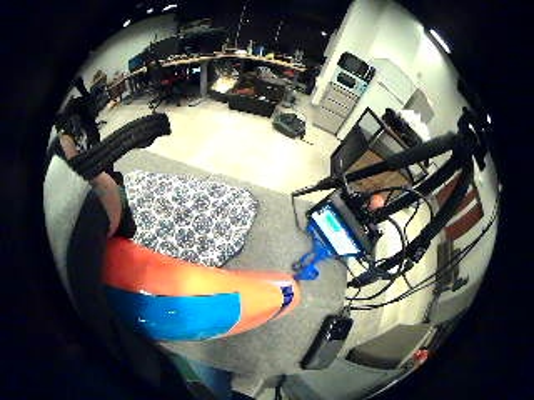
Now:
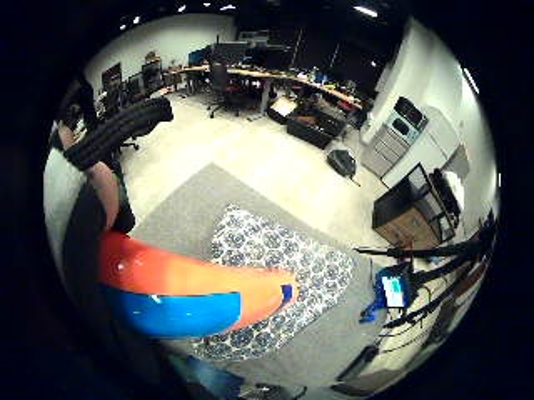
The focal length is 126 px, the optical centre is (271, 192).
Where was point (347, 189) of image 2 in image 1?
[299, 149]
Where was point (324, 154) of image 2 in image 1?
[270, 121]
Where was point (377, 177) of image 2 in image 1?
[331, 134]
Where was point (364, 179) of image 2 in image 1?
[317, 137]
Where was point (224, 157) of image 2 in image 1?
[168, 148]
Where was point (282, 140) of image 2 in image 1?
[226, 118]
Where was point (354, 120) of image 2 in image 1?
[304, 87]
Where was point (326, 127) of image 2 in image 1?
[267, 95]
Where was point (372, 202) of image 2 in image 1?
[329, 157]
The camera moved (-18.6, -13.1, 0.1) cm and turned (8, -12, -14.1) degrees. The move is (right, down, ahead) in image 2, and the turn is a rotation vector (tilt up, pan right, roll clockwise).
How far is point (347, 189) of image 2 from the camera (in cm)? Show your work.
Same point in image 1: (299, 149)
Lens distortion: too large to triangulate
Estimated depth ≈ 123.4 cm
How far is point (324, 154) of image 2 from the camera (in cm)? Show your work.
Same point in image 1: (270, 121)
Lens distortion: too large to triangulate
Estimated depth ≈ 153.1 cm
